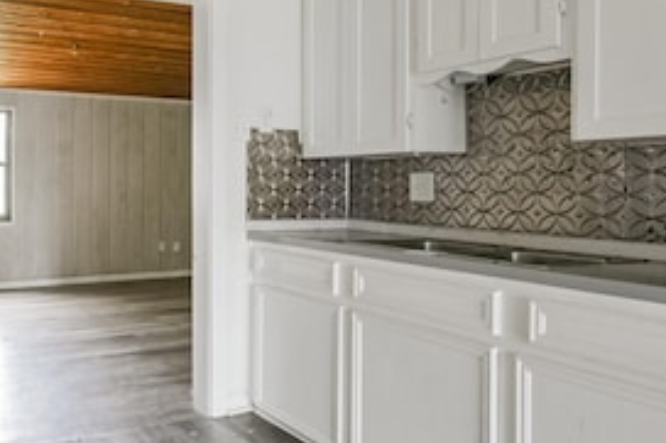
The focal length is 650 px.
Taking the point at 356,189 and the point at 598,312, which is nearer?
the point at 598,312

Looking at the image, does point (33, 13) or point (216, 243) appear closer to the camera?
point (216, 243)

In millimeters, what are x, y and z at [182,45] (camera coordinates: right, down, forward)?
(-1321, -1544, 5425)

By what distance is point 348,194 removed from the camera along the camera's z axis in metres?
3.78

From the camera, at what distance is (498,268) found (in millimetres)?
2195

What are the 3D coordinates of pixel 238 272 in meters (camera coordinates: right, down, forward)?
(-0.51, 0.26, 3.37)

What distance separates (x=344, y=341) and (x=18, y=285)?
5.60 meters

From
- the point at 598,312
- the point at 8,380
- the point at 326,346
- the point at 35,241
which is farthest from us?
the point at 35,241

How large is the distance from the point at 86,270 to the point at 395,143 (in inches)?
225

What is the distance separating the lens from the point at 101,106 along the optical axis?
296 inches

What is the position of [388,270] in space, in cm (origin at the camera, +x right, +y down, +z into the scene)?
(18, 17, 259)

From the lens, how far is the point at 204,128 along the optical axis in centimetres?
324

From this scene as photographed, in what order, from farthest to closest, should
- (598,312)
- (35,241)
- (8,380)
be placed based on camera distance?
(35,241)
(8,380)
(598,312)

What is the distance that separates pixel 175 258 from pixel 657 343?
7.17m

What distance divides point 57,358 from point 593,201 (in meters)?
3.33

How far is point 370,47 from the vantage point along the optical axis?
3.10 m

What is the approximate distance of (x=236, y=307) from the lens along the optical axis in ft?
11.1

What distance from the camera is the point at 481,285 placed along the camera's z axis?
2249 millimetres

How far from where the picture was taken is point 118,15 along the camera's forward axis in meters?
4.38

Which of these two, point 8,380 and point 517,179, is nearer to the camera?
point 517,179

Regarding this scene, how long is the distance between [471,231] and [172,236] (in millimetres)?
5880

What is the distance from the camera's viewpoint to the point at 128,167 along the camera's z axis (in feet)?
25.8

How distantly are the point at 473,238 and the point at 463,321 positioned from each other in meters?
0.86
